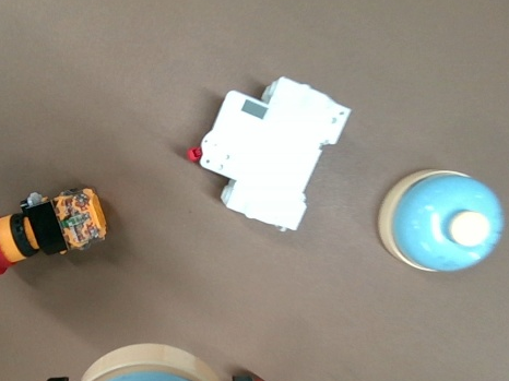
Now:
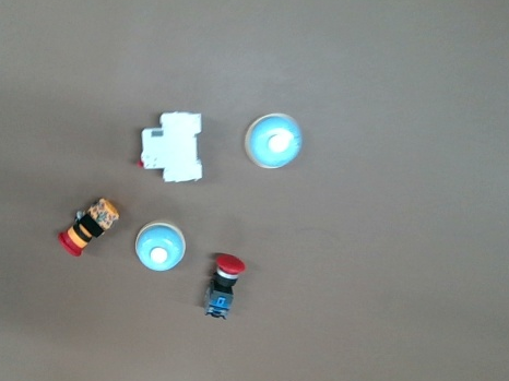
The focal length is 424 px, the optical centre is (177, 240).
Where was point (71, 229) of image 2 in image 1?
[5, 220]
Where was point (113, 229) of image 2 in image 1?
[84, 253]
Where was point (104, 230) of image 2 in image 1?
[67, 248]
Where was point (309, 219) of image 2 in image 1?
[423, 378]
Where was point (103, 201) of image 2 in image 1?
[89, 194]
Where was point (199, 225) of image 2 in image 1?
[238, 309]
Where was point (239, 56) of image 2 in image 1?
[447, 48]
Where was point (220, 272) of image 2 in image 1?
out of view
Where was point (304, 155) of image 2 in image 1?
[468, 267]
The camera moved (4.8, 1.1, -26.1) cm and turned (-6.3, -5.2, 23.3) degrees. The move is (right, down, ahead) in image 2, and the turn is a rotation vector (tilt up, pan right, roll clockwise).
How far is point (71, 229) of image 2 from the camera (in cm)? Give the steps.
Same point in image 1: (5, 220)
Lens distortion: small
Corrected for the turn = (5, 220) rotated by (6.3, 5.2, -23.3) degrees = (44, 236)
Shift in x = 44 − 71 = -27 px
Pixels from centre = 44 − 177 = -133 px
Depth = (focal length × move right − pixels from centre × move ahead) ÷ shift = (424 × 4.8 − (-133) × (-26.1)) ÷ (-27) = (2035.2 − 3471.3) ÷ (-27) = -1436.1 ÷ (-27) = 53.2 cm
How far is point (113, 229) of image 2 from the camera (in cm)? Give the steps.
Same point in image 1: (84, 253)
Lens distortion: small
Corrected for the turn = (84, 253) rotated by (6.3, 5.2, -23.3) degrees = (126, 235)
Shift in x = 126 − 113 = 13 px
Pixels from centre = 126 − 177 = -51 px
Depth = (focal length × move right − pixels from centre × move ahead) ÷ shift = (424 × 4.8 − (-51) × (-26.1)) ÷ 13 = (2035.2 − 1331.1) ÷ 13 = 704.1 ÷ 13 = 54.2 cm
